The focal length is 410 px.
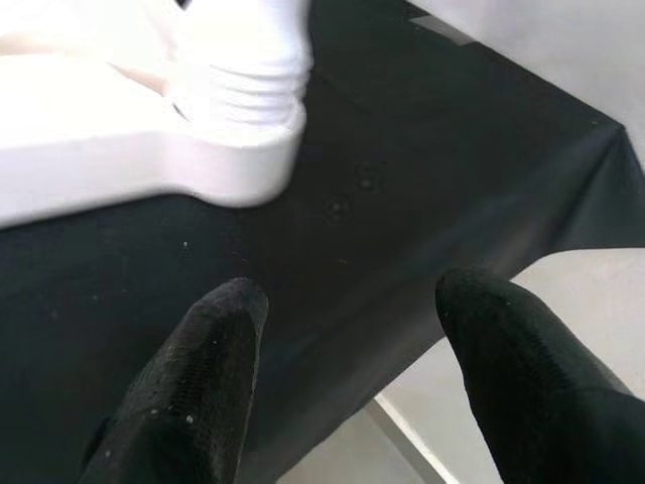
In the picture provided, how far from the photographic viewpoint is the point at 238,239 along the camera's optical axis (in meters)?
0.20

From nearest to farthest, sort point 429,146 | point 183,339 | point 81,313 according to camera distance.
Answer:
point 183,339 → point 81,313 → point 429,146

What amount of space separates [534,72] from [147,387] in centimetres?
43.5

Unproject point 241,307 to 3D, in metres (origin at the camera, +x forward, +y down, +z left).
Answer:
(0.084, 0.013, 0.018)

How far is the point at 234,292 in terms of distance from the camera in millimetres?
89

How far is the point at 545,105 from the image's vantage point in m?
0.36

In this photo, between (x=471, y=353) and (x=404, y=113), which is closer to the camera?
(x=471, y=353)

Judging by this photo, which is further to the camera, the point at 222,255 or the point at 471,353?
the point at 222,255

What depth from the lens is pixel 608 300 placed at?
42.8 cm

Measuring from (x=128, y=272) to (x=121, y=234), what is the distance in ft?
0.07

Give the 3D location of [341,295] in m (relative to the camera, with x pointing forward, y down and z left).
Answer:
(0.193, 0.025, -0.006)

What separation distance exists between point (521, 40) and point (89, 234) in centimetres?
39.7

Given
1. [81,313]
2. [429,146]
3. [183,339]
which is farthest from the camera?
[429,146]

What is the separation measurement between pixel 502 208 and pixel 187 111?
0.20 metres

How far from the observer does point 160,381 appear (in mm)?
63

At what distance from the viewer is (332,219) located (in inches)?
8.69

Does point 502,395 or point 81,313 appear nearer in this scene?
point 502,395

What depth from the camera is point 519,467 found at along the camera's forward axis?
0.07 m

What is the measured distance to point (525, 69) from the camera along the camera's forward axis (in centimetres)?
39.3

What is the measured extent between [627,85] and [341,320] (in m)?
0.33

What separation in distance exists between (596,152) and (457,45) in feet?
0.53

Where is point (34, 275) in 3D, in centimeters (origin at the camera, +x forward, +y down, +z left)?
(16.1, 1.3, 11.5)

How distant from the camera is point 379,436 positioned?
87.7cm
